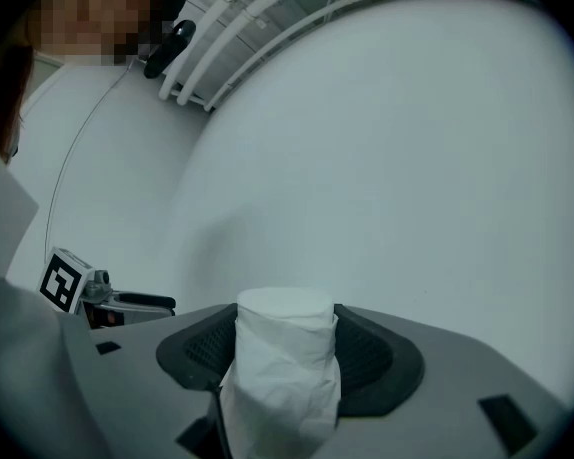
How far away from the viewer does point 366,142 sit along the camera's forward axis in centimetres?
14.0

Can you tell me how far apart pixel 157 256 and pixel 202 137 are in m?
0.845

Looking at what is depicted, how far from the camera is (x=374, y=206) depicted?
0.400ft

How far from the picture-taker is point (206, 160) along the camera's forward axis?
53.8 cm

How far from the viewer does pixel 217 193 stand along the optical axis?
0.347 metres

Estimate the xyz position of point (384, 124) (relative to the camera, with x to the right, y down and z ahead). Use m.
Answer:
(0.108, -0.116, 0.131)

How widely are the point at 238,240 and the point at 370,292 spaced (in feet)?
0.641

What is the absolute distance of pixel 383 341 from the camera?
4.4 cm

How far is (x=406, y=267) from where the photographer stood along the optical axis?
0.095 metres

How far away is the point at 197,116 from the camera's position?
1033 mm

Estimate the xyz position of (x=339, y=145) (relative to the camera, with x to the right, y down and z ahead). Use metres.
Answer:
(0.063, -0.100, 0.162)

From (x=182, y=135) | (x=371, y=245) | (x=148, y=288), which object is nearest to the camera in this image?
(x=371, y=245)

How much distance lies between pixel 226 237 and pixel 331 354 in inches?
9.47

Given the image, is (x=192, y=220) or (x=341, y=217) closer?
(x=341, y=217)

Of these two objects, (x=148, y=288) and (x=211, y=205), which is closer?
(x=211, y=205)

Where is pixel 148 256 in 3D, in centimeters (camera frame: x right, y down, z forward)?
(-85.1, 16.5, 72.3)

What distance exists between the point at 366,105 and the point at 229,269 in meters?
0.309

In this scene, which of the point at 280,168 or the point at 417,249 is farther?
the point at 280,168

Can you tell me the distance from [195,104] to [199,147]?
72.7 cm

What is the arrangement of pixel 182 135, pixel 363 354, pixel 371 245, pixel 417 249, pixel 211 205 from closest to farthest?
pixel 363 354
pixel 417 249
pixel 371 245
pixel 211 205
pixel 182 135

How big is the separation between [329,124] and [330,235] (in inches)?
6.18

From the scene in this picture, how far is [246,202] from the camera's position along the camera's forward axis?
24.9cm

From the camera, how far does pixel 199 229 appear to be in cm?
36.4
